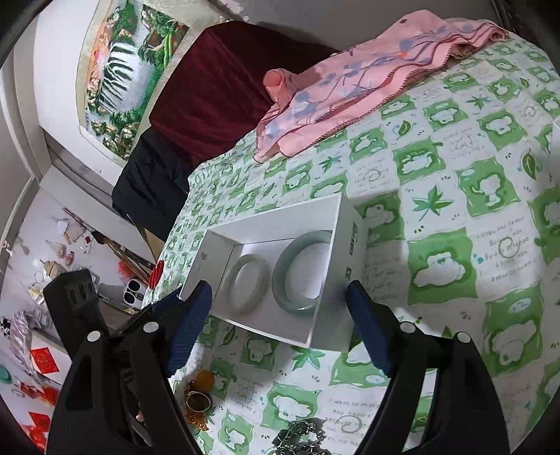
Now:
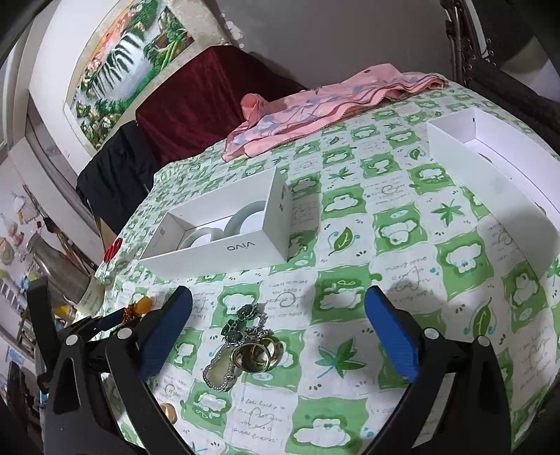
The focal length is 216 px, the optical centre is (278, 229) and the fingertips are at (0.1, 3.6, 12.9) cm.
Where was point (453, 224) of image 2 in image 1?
out of view
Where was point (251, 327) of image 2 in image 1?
[306, 442]
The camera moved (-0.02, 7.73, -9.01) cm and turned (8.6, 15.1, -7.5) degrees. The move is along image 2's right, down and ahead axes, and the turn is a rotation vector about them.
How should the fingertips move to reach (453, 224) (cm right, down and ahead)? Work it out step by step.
Match in image 1: out of view, so can't triangulate
Estimated depth ~ 12.8 cm
Right of the camera ~ 13.8 cm
Down from the camera ~ -0.4 cm
Offset = (right, down, depth) - fingertips = (13.8, -0.4, 12.8) - (0.1, 3.6, 12.9) = (13.7, -4.0, -0.1) cm
Between the fingers? no
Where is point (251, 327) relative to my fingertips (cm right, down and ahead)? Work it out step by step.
Match in image 1: (306, 442)
Lens distortion: too large to triangulate
Estimated depth ~ 15.6 cm
Right of the camera ~ -2.1 cm
Down from the camera ~ 7.7 cm
Offset = (right, down, depth) - fingertips = (-2.1, 7.7, 15.6) - (0.1, 3.6, 12.9) = (-2.2, 4.1, 2.7) cm
Between the fingers? no
